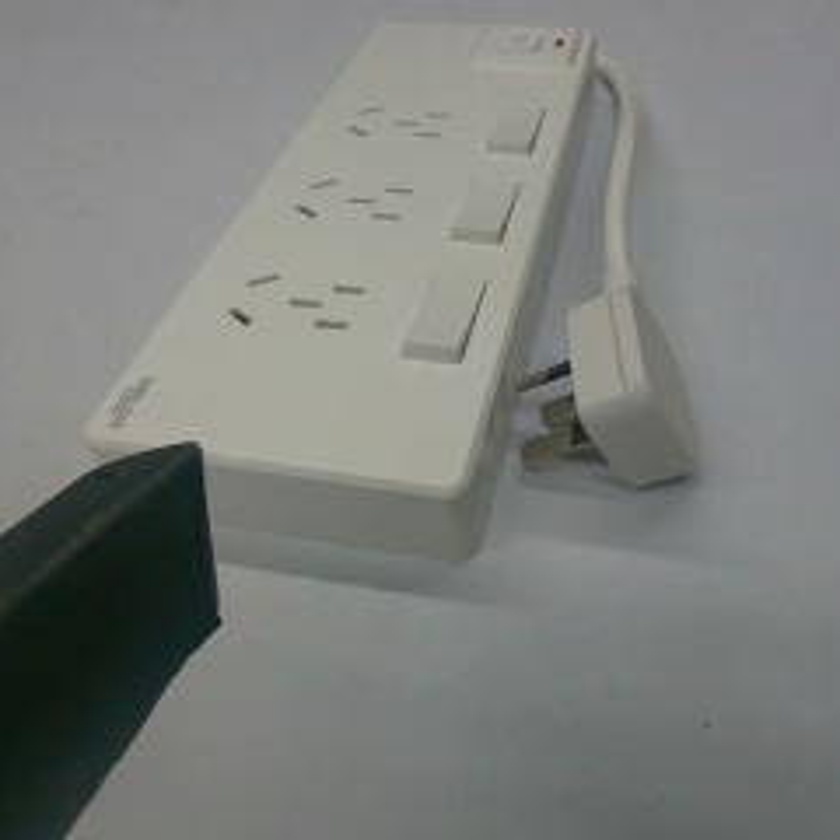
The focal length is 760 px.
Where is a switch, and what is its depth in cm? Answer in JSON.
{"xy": [435, 341], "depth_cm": 17.3}
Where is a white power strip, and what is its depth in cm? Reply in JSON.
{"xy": [327, 362], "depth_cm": 17.4}
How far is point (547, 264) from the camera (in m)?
0.221
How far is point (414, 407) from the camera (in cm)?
16.4
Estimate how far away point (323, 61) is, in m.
0.331
